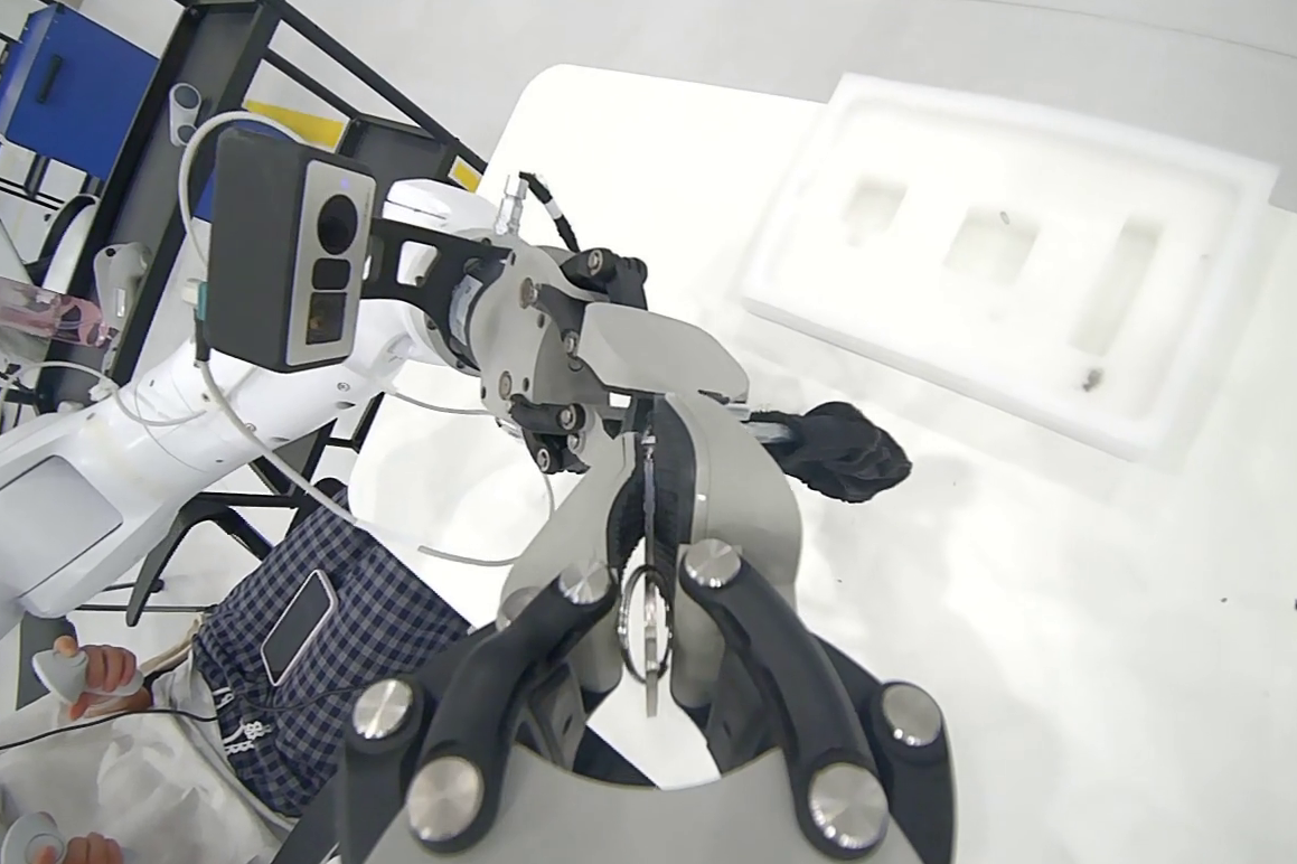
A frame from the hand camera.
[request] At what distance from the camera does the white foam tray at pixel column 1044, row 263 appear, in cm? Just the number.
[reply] 35.9
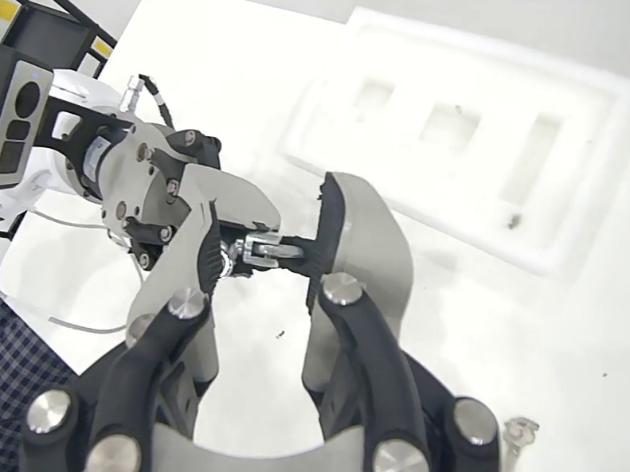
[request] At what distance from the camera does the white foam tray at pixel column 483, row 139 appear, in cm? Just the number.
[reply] 38.7
